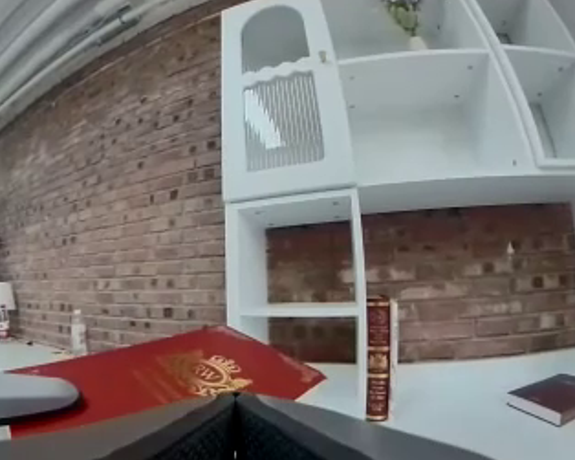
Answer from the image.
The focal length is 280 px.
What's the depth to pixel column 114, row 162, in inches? 45.9 inches
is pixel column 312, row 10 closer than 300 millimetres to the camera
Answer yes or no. no
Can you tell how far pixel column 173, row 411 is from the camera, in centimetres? 8.3 centimetres
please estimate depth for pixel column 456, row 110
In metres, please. 0.798 metres
